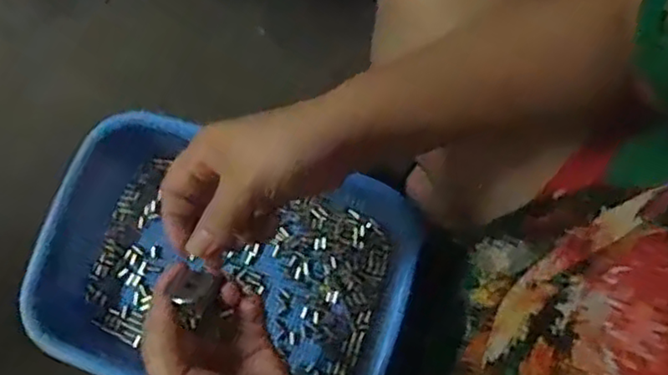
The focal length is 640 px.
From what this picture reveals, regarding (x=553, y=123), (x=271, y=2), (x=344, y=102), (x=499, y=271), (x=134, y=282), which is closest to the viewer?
(x=344, y=102)

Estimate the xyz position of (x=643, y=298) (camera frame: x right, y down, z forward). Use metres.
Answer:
(0.148, 0.053, 0.301)

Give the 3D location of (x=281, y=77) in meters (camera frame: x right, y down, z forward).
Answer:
(-0.083, -0.174, 1.010)

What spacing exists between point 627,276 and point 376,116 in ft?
0.528

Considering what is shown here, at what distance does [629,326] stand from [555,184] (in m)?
0.175

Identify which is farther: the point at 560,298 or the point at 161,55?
the point at 161,55

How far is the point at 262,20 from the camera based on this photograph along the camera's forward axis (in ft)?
3.127

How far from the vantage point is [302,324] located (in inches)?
21.76

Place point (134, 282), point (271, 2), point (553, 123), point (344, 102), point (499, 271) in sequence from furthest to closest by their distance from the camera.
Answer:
point (271, 2) > point (134, 282) > point (499, 271) > point (553, 123) > point (344, 102)

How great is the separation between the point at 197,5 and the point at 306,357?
0.607 m

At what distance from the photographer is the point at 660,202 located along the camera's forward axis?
0.421 metres

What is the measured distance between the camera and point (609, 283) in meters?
0.334

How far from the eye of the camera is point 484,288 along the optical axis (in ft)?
1.682

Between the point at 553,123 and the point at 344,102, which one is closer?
the point at 344,102

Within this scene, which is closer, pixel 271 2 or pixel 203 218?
pixel 203 218

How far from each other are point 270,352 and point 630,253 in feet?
0.732

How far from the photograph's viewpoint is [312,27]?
0.945 metres

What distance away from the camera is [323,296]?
21.95 inches

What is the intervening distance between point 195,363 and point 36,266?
0.209 meters

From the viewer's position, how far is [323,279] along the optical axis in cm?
56.1

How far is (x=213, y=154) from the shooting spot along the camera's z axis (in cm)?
38.4

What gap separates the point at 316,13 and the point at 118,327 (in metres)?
0.550

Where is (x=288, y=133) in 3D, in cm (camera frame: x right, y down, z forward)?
(-2.6, -3.1, 36.8)
